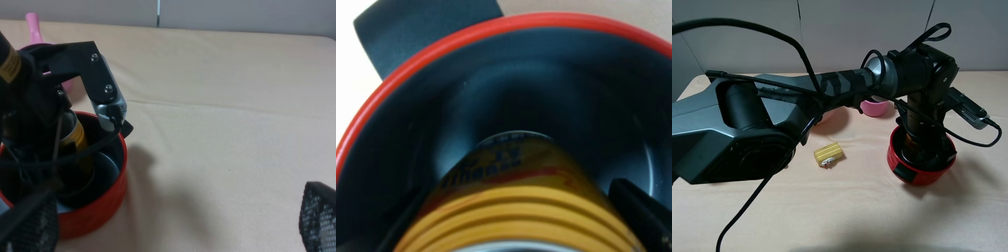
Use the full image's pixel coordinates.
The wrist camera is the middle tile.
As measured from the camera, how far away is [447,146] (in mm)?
155

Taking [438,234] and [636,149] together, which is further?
[636,149]

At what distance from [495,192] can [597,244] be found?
28 mm

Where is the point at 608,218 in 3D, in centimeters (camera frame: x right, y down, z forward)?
(2.6, 2.4, 8.3)

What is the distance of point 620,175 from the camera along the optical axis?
6.28 inches

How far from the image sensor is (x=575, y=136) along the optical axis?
15.8 cm

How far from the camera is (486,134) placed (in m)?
0.157

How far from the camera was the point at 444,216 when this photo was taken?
0.083 m

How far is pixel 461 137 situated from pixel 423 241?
3.13 inches

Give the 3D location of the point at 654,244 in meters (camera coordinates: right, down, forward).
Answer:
(0.036, 0.029, 0.080)

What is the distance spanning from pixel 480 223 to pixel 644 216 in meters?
0.046

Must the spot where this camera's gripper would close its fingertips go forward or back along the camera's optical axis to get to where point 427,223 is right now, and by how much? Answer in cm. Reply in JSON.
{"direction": "back", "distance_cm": 4.0}

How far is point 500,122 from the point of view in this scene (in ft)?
0.512

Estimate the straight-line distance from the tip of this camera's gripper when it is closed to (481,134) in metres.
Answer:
0.045

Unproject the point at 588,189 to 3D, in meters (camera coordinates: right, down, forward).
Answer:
(0.025, 0.019, 0.096)

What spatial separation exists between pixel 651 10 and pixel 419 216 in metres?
0.135

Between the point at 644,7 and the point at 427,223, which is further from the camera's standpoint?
the point at 644,7

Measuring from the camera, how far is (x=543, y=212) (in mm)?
80

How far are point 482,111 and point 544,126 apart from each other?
0.105ft

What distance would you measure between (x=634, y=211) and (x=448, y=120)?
9.1cm

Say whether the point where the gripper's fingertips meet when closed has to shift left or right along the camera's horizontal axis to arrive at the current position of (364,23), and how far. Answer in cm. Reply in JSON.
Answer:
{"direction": "left", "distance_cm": 4.7}

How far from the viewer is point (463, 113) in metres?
0.152

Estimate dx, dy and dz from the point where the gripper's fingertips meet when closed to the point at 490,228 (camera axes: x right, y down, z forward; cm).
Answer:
(-0.7, -0.6, -4.7)

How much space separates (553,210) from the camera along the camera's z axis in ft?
0.264
